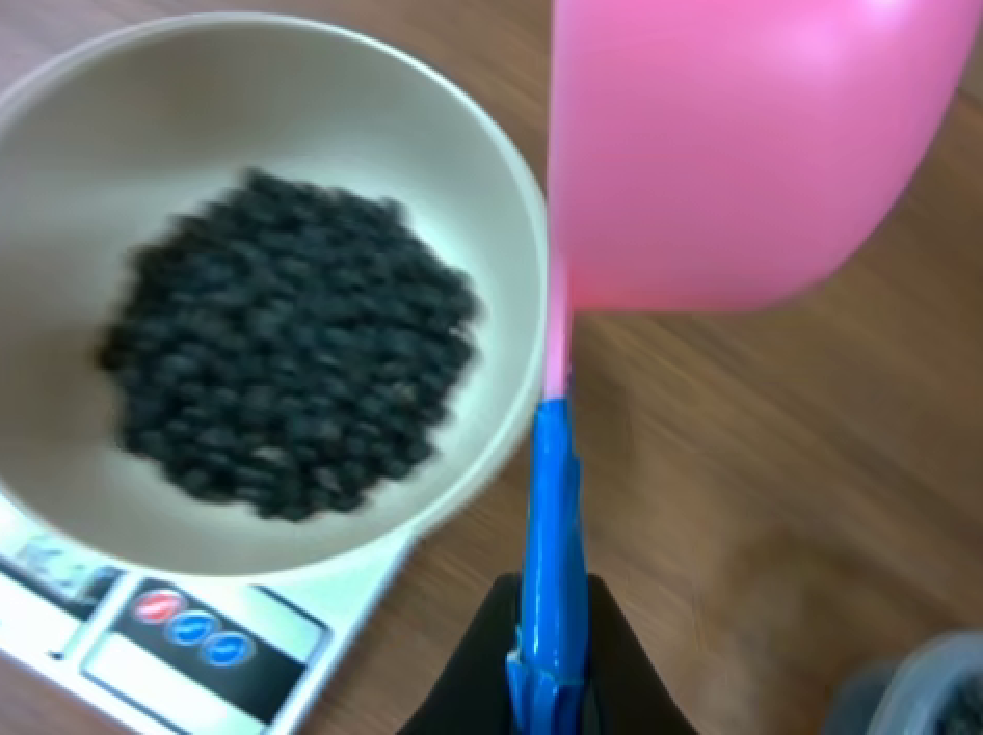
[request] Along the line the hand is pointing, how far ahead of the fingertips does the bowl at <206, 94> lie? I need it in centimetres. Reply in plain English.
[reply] In the gripper's forward direction, the gap from the tips to the bowl at <206, 94> measures 15.9 cm.
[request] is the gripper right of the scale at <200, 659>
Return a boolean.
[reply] True
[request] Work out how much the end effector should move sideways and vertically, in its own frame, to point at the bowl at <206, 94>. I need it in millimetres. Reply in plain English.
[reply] In the gripper's own frame, pointing the fingers straight at the bowl at <206, 94> calls for a shift of 112 mm to the left and 60 mm up.
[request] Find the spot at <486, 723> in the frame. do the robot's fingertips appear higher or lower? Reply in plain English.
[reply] The robot's fingertips are higher in the frame.
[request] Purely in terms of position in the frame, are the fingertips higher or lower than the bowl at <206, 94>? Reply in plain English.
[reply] In the frame, the fingertips appear lower than the bowl at <206, 94>.
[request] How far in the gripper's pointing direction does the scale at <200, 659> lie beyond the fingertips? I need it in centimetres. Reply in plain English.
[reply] The axial distance from the jaws to the scale at <200, 659> is 9.7 cm.
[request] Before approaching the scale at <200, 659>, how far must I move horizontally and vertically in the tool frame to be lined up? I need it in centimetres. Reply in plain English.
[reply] In the gripper frame, pointing the fingers straight at the scale at <200, 659> calls for a shift of 12.4 cm to the left and 12.2 cm down.
